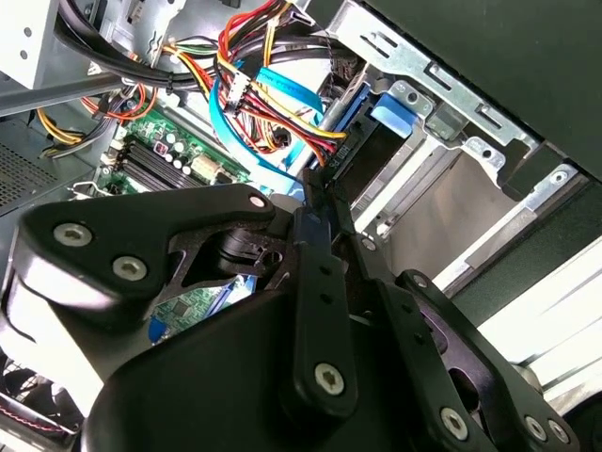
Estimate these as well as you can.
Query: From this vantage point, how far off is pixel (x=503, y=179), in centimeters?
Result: Roughly 13.8 centimeters
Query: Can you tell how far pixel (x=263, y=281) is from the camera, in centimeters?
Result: Roughly 11.9 centimeters
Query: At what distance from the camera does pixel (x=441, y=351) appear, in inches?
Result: Roughly 4.1 inches
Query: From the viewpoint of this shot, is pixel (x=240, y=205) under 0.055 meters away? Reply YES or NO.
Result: NO
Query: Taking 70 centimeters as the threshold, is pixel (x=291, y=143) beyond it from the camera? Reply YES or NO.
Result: NO
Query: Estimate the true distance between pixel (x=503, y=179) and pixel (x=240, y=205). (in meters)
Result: Roughly 0.099 meters
